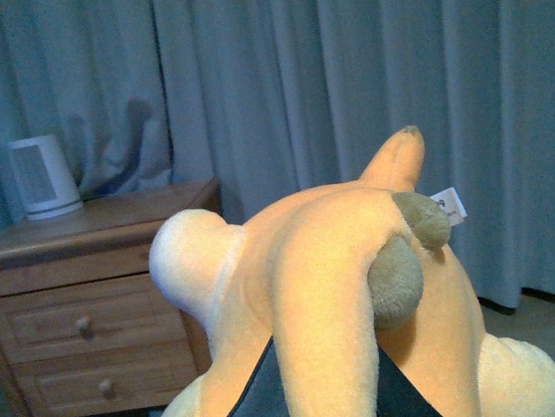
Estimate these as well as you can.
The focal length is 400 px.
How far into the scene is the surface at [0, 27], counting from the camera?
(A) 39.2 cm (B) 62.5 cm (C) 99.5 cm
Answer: C
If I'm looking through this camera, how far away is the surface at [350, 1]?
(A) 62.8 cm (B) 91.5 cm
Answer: B
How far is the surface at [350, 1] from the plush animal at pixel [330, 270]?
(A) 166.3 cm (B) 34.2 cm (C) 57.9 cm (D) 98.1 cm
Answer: D
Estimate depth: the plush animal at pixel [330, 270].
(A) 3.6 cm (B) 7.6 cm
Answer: B
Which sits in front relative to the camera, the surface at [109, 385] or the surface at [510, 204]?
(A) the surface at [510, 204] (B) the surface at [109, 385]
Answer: B
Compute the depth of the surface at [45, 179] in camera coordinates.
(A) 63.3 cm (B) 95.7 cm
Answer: B
